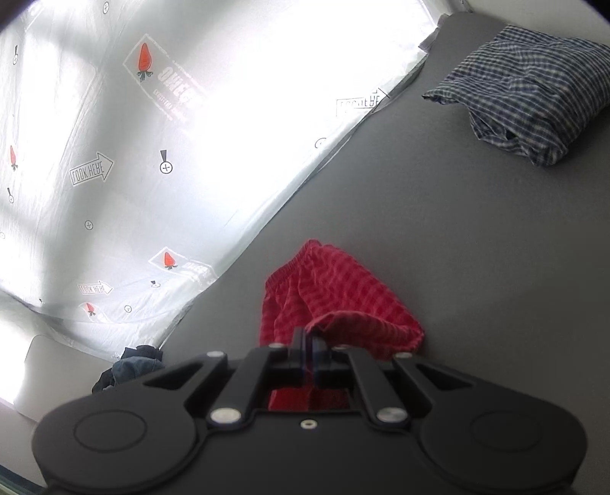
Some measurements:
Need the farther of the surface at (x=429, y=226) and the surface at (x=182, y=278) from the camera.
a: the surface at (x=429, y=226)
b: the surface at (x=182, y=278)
b
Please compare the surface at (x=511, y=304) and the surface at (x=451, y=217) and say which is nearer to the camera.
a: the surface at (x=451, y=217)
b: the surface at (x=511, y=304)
b
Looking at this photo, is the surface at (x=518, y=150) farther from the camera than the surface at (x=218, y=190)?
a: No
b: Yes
a
